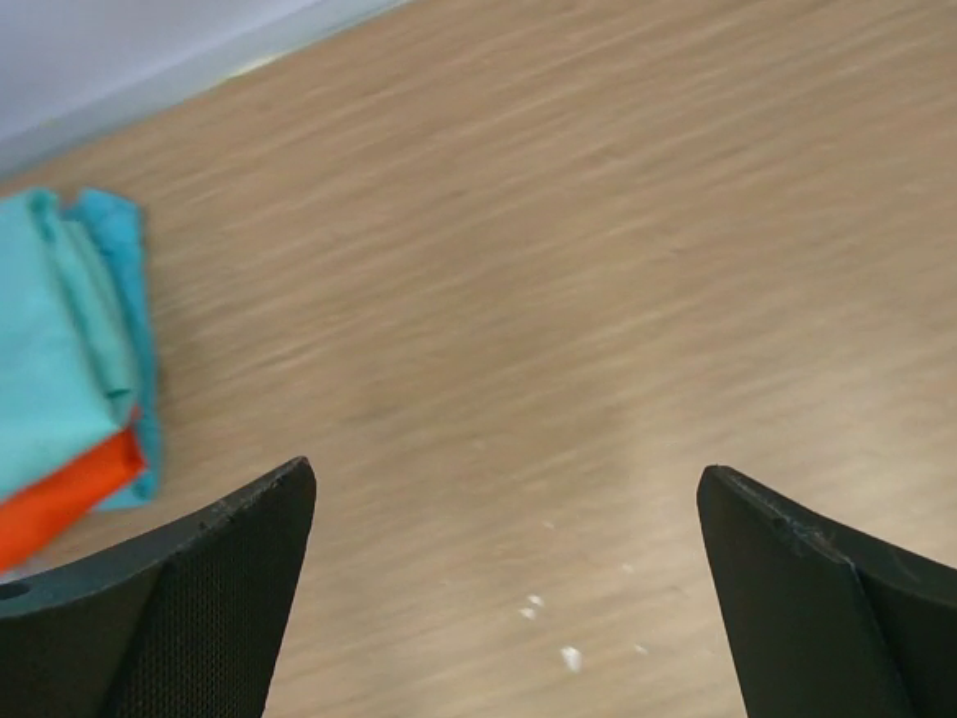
Distance, please: fingertips to the teal cloth at 71,386. Give it in centimetres. Number only. -> 38.2
